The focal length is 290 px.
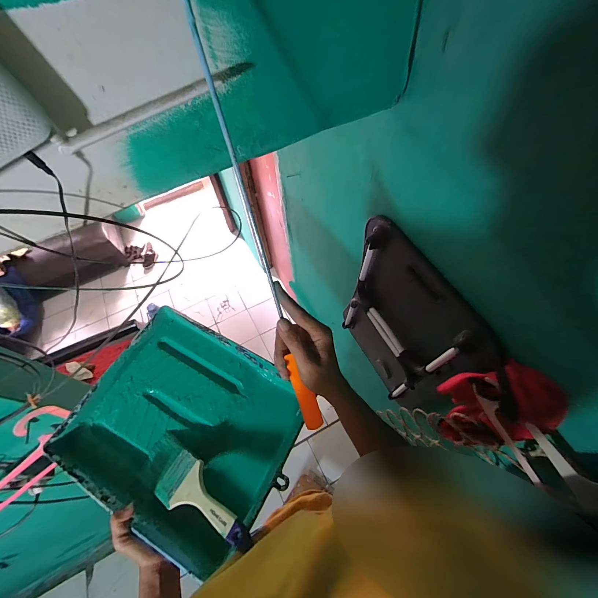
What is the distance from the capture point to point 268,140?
1.292 ft

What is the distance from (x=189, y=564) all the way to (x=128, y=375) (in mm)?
306

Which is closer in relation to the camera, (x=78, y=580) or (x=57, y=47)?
(x=57, y=47)

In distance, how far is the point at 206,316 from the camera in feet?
9.349

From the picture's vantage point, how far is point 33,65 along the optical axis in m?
0.248

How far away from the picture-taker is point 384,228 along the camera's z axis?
641mm

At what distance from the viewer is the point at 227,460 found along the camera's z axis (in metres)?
0.482

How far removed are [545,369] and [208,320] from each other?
106.85 inches

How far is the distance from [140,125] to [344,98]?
266 millimetres

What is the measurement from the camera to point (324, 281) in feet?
4.457

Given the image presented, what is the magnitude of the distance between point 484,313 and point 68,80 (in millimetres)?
609

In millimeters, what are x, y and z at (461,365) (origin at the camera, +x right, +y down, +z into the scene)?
(342, 141, 611)

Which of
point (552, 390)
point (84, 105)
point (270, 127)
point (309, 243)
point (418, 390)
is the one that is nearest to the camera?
point (84, 105)

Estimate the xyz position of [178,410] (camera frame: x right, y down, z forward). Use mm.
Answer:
(-212, 196, 509)

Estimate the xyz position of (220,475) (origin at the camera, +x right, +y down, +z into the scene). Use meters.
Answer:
(-0.127, 0.286, 0.469)

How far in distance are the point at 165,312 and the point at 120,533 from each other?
1.113ft

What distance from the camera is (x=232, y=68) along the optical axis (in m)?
0.314

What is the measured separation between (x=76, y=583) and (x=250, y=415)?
2395mm

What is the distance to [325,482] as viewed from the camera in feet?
6.250

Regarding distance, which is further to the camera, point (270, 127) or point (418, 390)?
point (418, 390)

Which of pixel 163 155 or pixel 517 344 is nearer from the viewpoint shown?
pixel 163 155

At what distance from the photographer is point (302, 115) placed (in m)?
0.390

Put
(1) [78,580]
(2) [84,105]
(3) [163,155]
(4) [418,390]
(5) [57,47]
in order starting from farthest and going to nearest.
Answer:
(1) [78,580] → (4) [418,390] → (3) [163,155] → (2) [84,105] → (5) [57,47]
